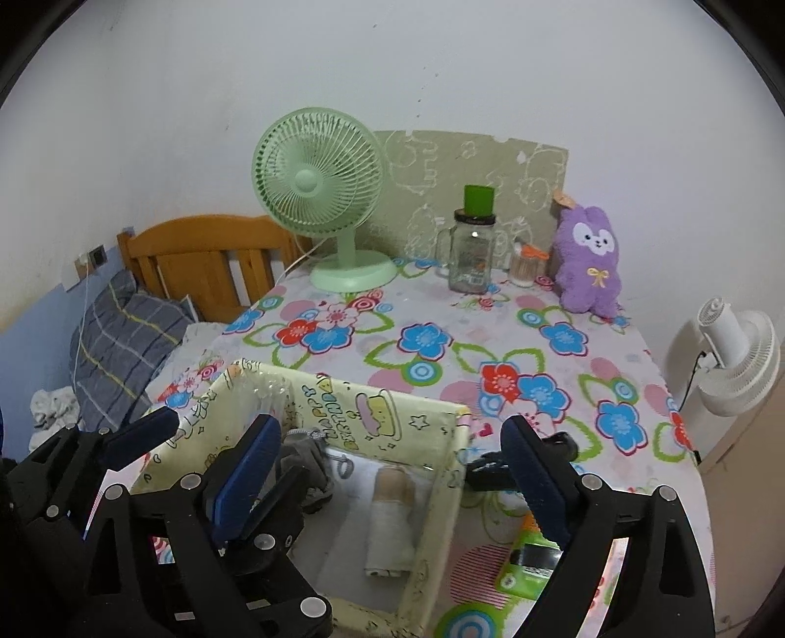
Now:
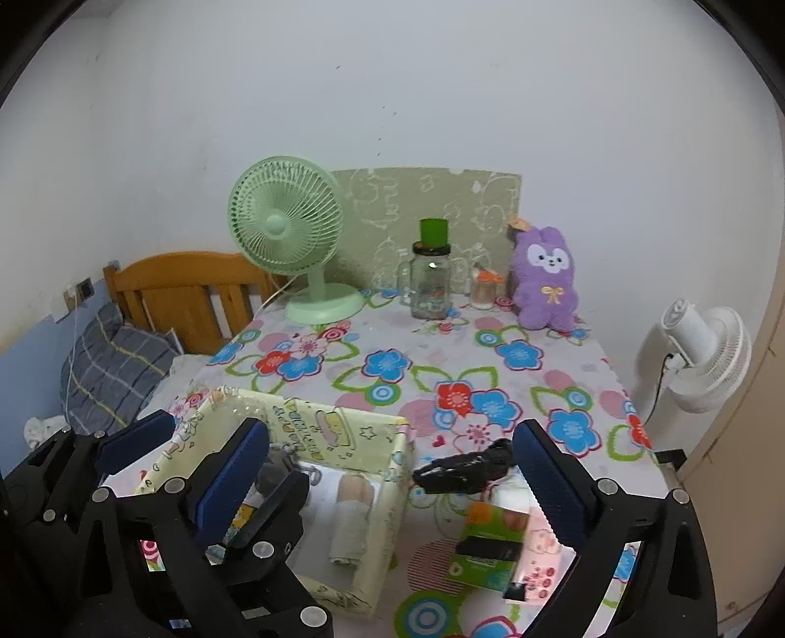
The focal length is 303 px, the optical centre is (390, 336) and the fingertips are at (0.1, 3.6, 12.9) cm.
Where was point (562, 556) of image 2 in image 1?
[608, 564]
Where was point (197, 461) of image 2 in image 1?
[211, 455]
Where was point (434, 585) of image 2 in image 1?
[479, 596]
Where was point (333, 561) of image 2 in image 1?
[370, 573]
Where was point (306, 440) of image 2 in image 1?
[340, 427]
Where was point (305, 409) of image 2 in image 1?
[343, 391]
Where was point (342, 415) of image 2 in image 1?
[390, 400]
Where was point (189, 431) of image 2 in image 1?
[198, 414]
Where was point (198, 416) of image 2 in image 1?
[210, 396]
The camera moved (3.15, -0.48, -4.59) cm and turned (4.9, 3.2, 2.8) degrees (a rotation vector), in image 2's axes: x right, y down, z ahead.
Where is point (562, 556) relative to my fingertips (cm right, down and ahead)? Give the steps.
In image 1: (608, 564)
Lens distortion: too large to triangulate
Depth ~ 18.8 cm
Right of the camera ~ 15.9 cm
Down from the camera ~ 20.3 cm
Offset = (right, down, depth) - fingertips = (15.9, 20.3, 18.8) - (0.1, 3.6, 12.9) = (15.8, 16.7, 5.9) cm
Between the fingers? no
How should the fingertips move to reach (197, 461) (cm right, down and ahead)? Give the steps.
In image 1: (211, 455)
Lens distortion: too large to triangulate
Depth ~ 22.9 cm
Right of the camera ~ -18.4 cm
Down from the camera ~ 12.0 cm
Offset = (right, down, depth) - fingertips = (-18.4, 12.0, 22.9) - (0.1, 3.6, 12.9) = (-18.5, 8.4, 10.0) cm
Between the fingers? no
